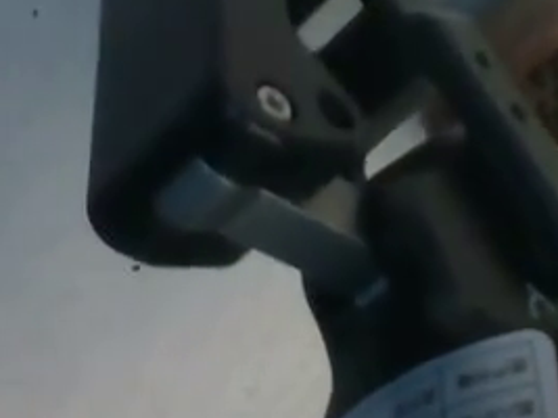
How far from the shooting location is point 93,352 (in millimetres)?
337

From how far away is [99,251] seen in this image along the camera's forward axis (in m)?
0.314

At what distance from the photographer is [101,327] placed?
1.087 feet

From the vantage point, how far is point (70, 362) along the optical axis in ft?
1.112

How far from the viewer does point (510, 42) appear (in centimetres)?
25.9

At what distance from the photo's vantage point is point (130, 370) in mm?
343

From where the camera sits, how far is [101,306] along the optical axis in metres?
0.326
